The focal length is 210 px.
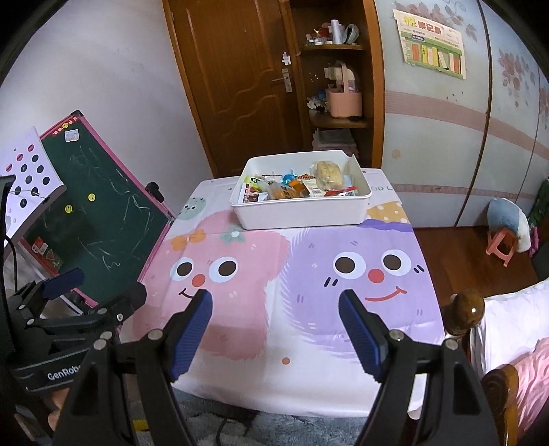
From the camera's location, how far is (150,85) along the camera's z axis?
887 millimetres

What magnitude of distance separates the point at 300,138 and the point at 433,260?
131.9 centimetres

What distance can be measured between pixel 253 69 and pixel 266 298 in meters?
1.54

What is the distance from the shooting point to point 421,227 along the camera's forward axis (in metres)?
1.23

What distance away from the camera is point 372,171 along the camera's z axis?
61.8cm

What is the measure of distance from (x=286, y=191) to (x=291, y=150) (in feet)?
4.13

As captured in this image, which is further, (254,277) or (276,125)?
(276,125)

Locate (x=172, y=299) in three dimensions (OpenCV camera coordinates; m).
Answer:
(-0.221, 0.135, 0.401)

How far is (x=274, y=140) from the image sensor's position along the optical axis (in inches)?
61.72

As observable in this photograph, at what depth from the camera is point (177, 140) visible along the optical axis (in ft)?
4.19

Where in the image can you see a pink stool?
[503,245]

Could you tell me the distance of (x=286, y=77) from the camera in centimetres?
118.1

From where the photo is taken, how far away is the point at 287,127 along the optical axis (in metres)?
1.48

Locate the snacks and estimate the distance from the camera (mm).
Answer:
(295, 187), 519 mm

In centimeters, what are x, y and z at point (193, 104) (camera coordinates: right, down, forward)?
(-66.0, -106.4, 135.7)

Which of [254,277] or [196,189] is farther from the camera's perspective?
[196,189]

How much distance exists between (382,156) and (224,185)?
789mm

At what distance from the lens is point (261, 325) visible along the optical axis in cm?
33.6

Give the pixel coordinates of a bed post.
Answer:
[468,309]

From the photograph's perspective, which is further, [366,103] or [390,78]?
[366,103]
